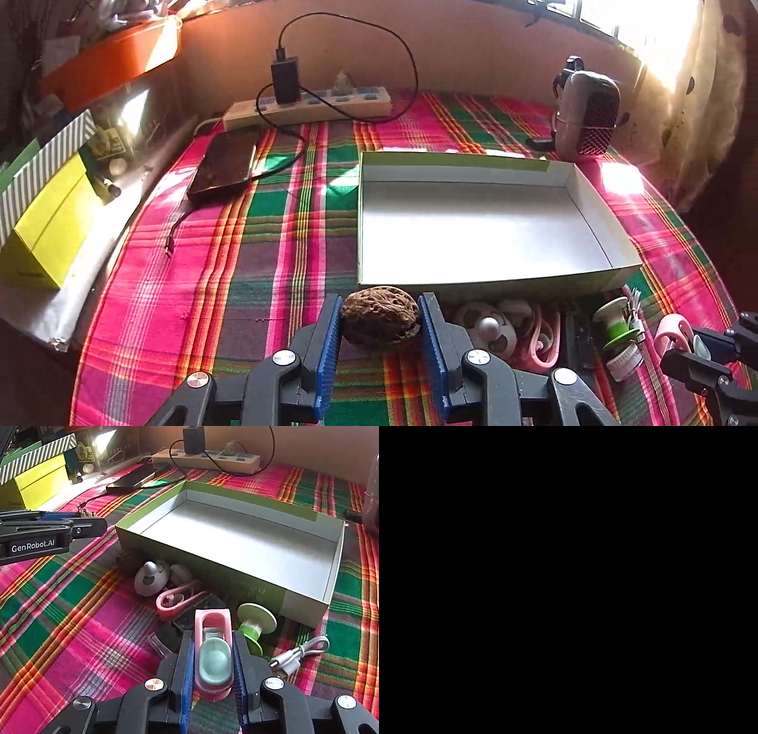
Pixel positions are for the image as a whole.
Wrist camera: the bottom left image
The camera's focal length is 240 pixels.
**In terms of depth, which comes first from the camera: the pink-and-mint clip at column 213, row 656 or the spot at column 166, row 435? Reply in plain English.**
Should be the pink-and-mint clip at column 213, row 656.

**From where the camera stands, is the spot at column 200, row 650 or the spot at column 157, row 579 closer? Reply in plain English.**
The spot at column 200, row 650 is nearer the lens.

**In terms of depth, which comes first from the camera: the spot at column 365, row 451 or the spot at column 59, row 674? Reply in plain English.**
The spot at column 59, row 674 is in front.

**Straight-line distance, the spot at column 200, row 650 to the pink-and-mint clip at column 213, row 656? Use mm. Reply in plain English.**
Around 7 mm, point to point.

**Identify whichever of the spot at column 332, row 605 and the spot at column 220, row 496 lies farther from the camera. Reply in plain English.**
It would be the spot at column 220, row 496.

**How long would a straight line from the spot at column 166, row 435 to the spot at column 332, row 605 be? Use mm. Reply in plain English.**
Just about 646 mm.

